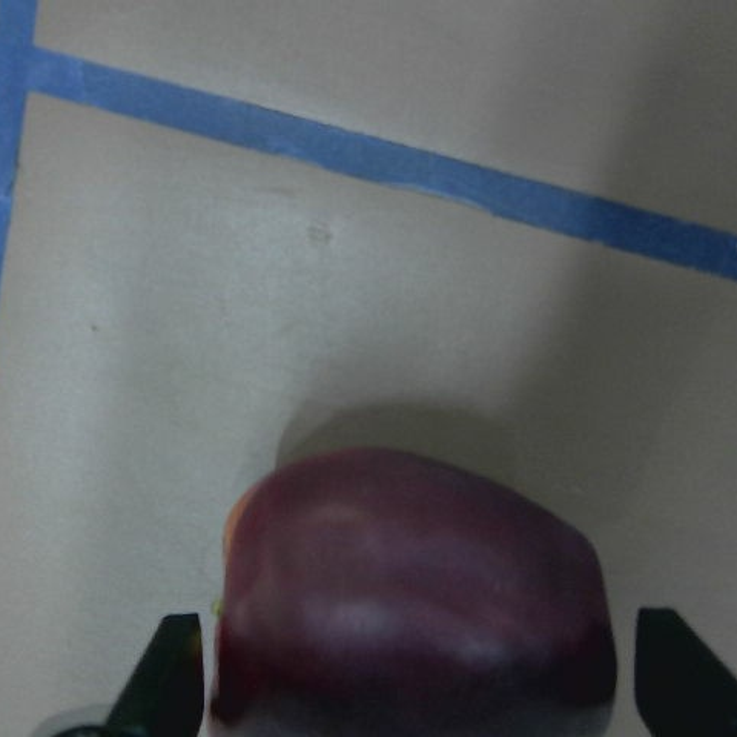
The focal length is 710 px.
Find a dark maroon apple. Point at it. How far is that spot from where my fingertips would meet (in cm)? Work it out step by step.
Where the fingertips would meet: pixel (413, 626), depth ≈ 16.0 cm
Dark maroon apple: pixel (404, 598), depth ≈ 14.5 cm
Forward = object depth − fingertip depth = 14.5 − 16.0 = -1.5 cm
Right of the fingertips ≈ -0.3 cm
Down from the fingertips ≈ -1.1 cm
Straight-line distance = √(forward² + right² + down²) = √((-1.5)² + (-0.3)² + (-1.1)²) = 1.9 cm
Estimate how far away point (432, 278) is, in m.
0.17
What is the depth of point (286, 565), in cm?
15.2
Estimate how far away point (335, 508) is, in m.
0.15
